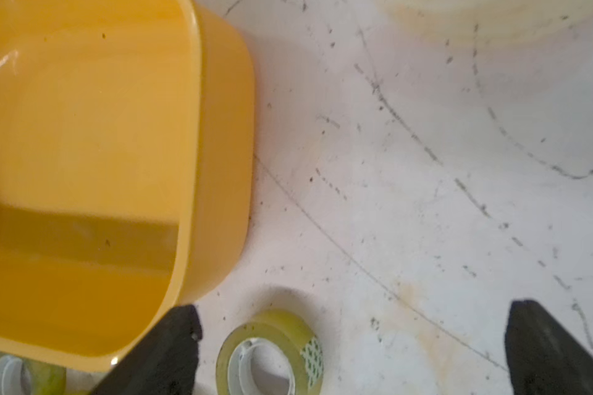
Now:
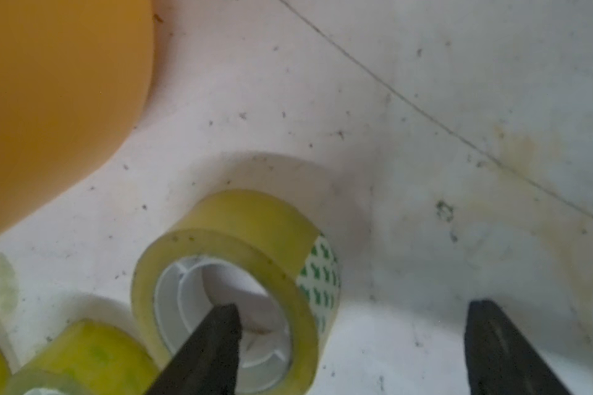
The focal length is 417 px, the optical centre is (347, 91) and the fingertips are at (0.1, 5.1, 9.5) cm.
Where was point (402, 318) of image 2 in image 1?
[354, 391]
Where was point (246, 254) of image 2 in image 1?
[277, 336]
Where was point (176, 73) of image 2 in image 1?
[253, 244]
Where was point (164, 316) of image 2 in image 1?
[232, 388]
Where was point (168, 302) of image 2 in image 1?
[234, 377]
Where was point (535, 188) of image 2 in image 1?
[414, 312]
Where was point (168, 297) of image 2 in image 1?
[234, 374]
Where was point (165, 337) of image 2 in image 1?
out of view
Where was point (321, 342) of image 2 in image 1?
[309, 394]
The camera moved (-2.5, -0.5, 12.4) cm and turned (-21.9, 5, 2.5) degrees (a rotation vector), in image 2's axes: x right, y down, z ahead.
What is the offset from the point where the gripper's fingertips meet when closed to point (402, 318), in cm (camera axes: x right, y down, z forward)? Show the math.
Same point in image 1: (354, 391)
Lens distortion: small, but non-square pixels can throw off triangulation
Depth by eye ≈ 10.6 cm
Right of the camera ≈ 1.4 cm
Down from the camera ≈ 5.4 cm
From the fingertips = (right, down, depth) − fingertips = (1.4, 5.4, 10.6) − (0.1, 5.1, 9.5) = (1.3, 0.3, 1.1) cm
If I closed now, would that point be between the fingertips? maybe
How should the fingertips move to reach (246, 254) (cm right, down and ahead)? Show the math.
Same point in image 1: (277, 336)
Lens distortion: small, but non-square pixels can throw off triangulation
Depth by eye ≈ 9.1 cm
Right of the camera ≈ -2.2 cm
Down from the camera ≈ 3.3 cm
From the fingertips = (right, down, depth) − fingertips = (-2.2, 3.3, 9.1) − (0.1, 5.1, 9.5) = (-2.3, -1.8, -0.4) cm
If I closed now, would that point be between the fingertips? maybe
